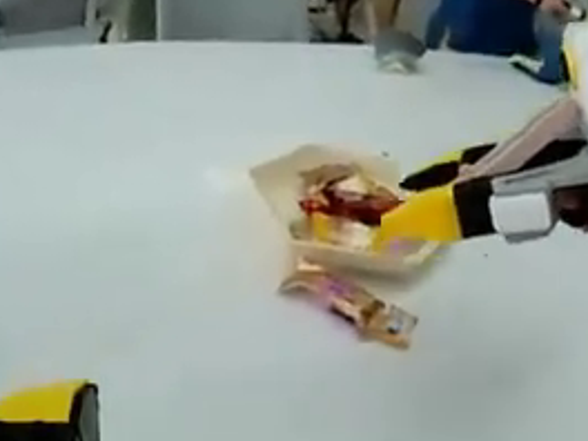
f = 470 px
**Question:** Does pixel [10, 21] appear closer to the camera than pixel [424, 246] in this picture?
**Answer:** no

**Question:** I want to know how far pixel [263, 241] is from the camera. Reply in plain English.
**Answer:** The depth at pixel [263, 241] is 440 millimetres.

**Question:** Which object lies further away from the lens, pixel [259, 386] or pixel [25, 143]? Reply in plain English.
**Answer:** Ranking pixel [259, 386] and pixel [25, 143] by depth, the farther comes out as pixel [25, 143].

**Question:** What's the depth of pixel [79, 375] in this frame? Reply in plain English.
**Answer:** From the viewpoint of this photo, pixel [79, 375] is 286 millimetres away.

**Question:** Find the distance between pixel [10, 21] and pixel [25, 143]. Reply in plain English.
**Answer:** Measured point to point, pixel [10, 21] and pixel [25, 143] are 1324 millimetres apart.

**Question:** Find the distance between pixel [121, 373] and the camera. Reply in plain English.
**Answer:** The depth at pixel [121, 373] is 296 millimetres.

